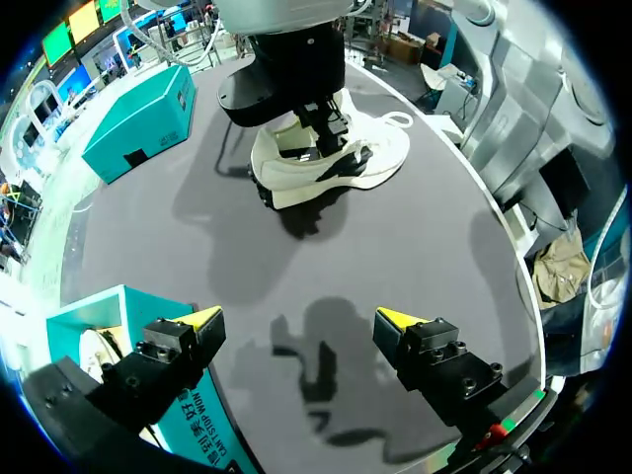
[request] Let me check the distance from the white shoe at pixel 341,163 to the surface at 434,339.
[reply] 10.3 inches.
[request] Straight-line distance, the surface at 247,341 to the surface at 268,229?
[reply] 6.5 inches.
[request] Need depth of the white shoe at pixel 341,163 from the camera.
[reply] 11.1 inches.
